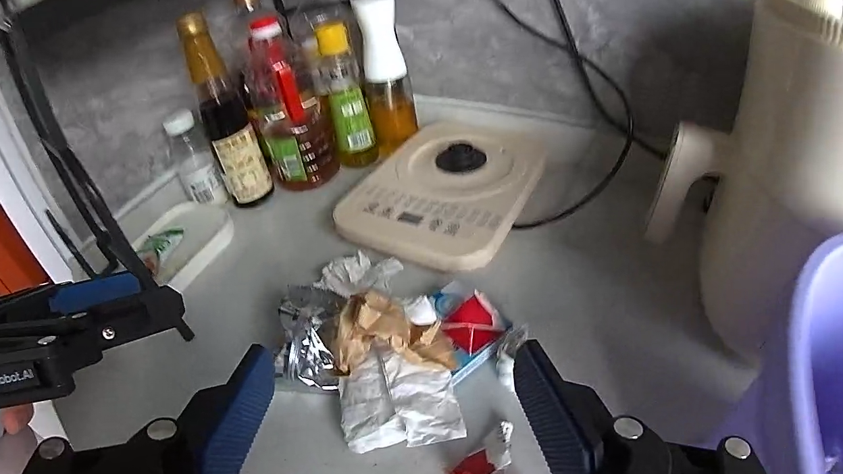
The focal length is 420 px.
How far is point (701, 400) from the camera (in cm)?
22.0
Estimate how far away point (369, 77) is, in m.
0.469
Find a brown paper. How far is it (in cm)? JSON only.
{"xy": [371, 315], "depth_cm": 23.7}
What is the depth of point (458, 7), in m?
0.426
